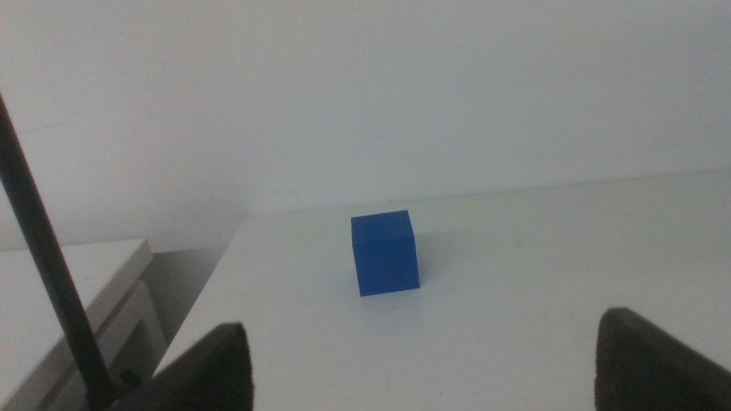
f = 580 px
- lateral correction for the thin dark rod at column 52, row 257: 26.5 centimetres to the left
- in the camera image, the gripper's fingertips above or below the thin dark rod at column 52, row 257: below
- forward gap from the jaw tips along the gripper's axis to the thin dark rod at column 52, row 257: 28.7 centimetres
